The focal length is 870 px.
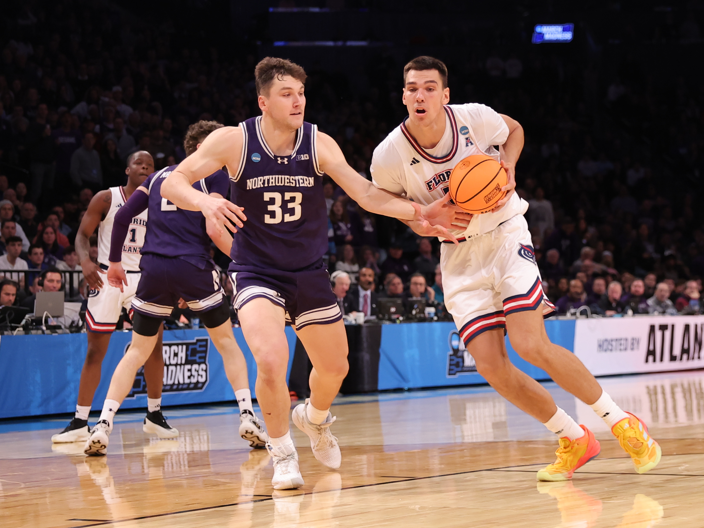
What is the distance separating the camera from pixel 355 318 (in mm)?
10820

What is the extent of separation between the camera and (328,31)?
21.6 meters

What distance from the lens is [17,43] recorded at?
1530cm

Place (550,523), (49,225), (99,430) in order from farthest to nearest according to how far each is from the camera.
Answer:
(49,225) > (99,430) > (550,523)

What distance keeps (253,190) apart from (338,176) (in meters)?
0.48

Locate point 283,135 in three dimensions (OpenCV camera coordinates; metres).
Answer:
(-0.39, -0.73, 4.95)

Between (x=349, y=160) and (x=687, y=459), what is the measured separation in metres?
11.8

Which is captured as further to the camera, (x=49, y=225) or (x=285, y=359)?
(x=49, y=225)

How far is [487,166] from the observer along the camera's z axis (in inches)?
188

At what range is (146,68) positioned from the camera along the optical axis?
1652 cm

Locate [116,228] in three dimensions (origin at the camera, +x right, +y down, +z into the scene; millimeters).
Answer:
(-1793, -271, 6632)

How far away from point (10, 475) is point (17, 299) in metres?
4.87

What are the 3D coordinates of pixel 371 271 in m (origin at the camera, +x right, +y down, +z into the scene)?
(0.27, 0.10, 12.21)

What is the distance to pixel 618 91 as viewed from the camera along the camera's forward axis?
23335 mm

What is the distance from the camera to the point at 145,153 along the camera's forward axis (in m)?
7.13

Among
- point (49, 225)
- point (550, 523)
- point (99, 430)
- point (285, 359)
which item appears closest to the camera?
point (550, 523)

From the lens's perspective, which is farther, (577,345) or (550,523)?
(577,345)

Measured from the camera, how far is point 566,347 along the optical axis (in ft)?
41.8

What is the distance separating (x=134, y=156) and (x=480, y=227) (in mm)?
3352

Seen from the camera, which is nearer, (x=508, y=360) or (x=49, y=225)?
(x=508, y=360)

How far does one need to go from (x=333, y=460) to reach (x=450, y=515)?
155 centimetres

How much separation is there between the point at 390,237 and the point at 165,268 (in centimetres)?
944

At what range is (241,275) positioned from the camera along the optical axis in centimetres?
492
